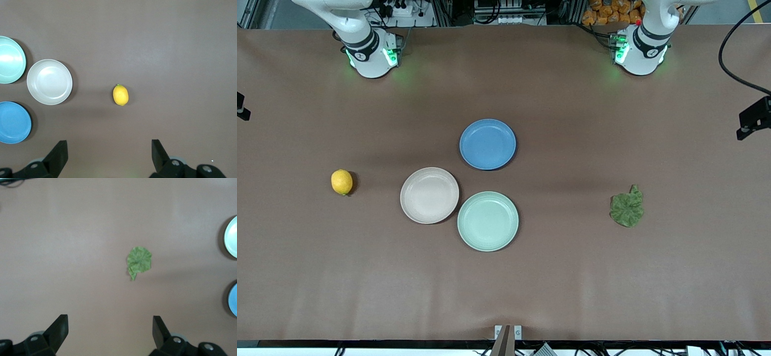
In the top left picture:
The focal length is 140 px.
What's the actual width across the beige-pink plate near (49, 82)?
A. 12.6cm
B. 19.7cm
B
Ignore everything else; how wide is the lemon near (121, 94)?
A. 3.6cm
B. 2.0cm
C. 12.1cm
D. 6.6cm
D
